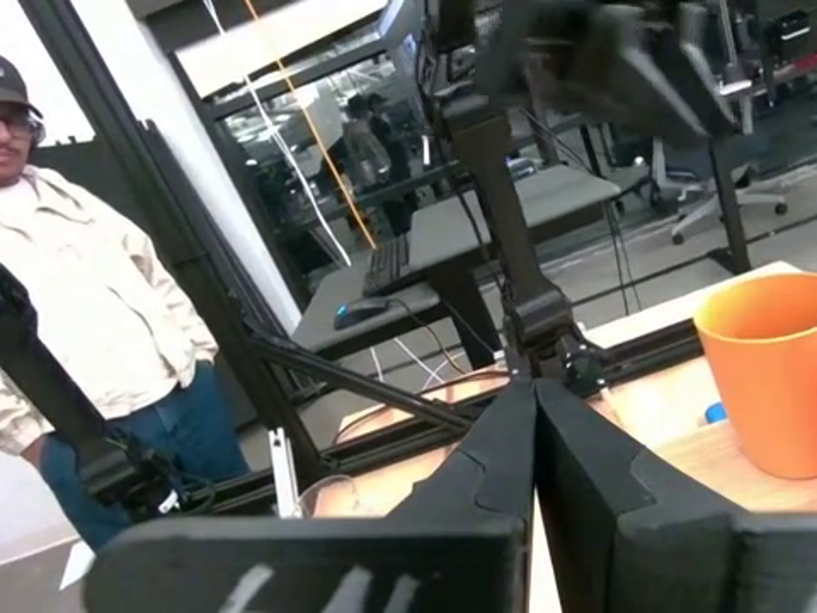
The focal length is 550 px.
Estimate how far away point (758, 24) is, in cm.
222.6
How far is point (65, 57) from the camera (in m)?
0.582
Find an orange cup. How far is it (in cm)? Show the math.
Position in the image: (768, 320)
Edge pixels: (773, 274), (773, 474)
Apparent size = 474 - 274 = 200 px
Real size: about 11.9 cm
Depth = focal length * real size / apparent size = 550 * 11.9 / 200 = 32.7 cm
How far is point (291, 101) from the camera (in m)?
3.514
